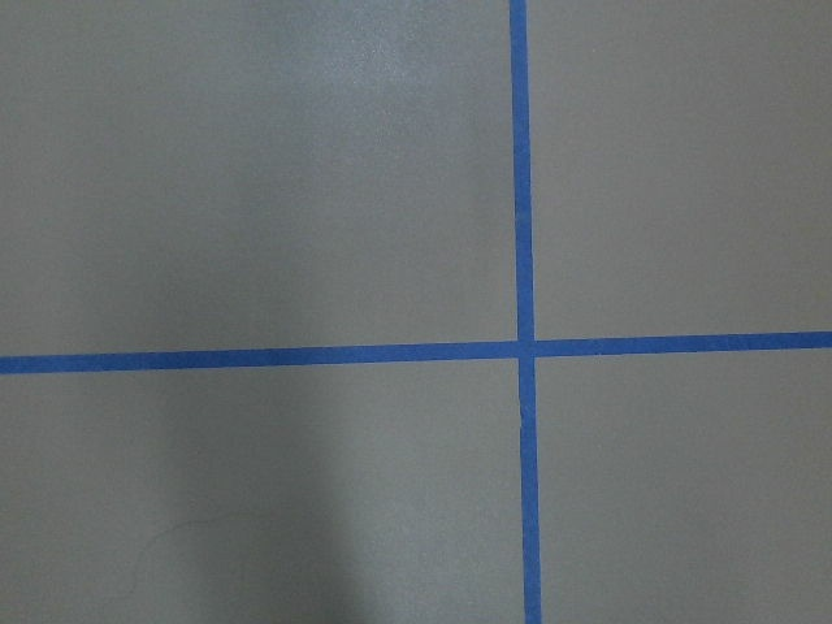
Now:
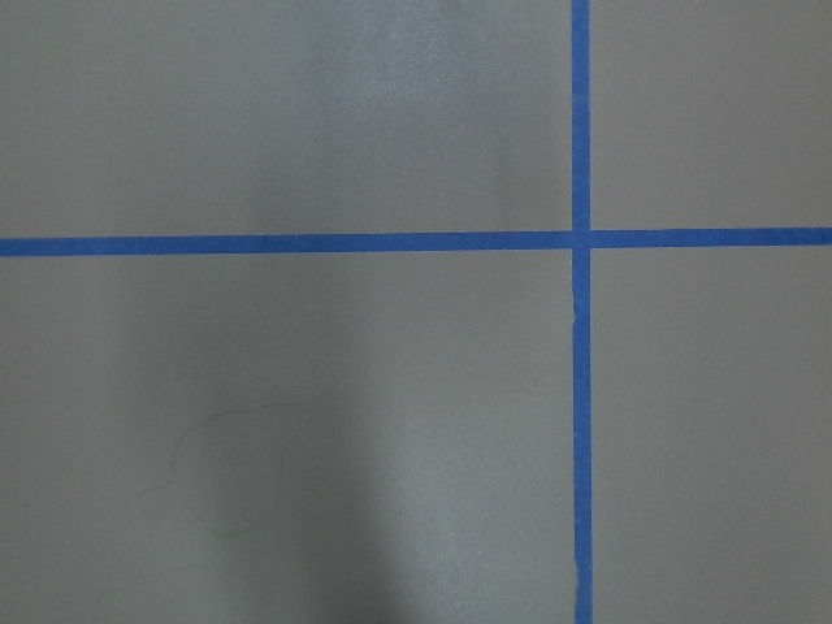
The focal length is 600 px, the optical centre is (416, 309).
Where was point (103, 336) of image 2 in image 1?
[64, 451]
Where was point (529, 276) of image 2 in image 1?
[478, 384]
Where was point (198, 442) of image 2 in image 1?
[159, 553]
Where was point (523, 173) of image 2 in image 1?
[470, 288]
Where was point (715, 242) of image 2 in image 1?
[650, 350]
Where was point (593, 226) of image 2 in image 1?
[537, 337]
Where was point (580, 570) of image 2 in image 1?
out of view
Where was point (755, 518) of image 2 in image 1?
[695, 608]
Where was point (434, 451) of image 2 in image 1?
[391, 555]
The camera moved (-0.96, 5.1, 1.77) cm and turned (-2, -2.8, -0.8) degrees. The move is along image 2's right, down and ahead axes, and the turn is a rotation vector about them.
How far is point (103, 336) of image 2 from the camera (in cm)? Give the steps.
Match in image 1: (64, 451)
Lens distortion: small
Corrected for the turn = (64, 451) rotated by (2, 2.8, 0.8) degrees = (103, 421)
Parallax in y = 421 - 336 = 85 px
Pixels from centre = 421 - 309 = 112 px
Depth = (focal length * move down - pixels from centre * move ahead) / parallax = (600 * 5.1 - 112 * 1.77) / 85 = (3060 - 198.24) / 85 = 2861.76 / 85 = 33.7 cm
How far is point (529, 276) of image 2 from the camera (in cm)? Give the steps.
Match in image 1: (478, 384)
Lens distortion: small
Corrected for the turn = (478, 384) rotated by (2, 2.8, 0.8) degrees = (507, 364)
Parallax in y = 364 - 276 = 88 px
Pixels from centre = 364 - 309 = 55 px
Depth = (focal length * move down - pixels from centre * move ahead) / parallax = (600 * 5.1 - 55 * 1.77) / 88 = (3060 - 97.35) / 88 = 2962.65 / 88 = 33.7 cm
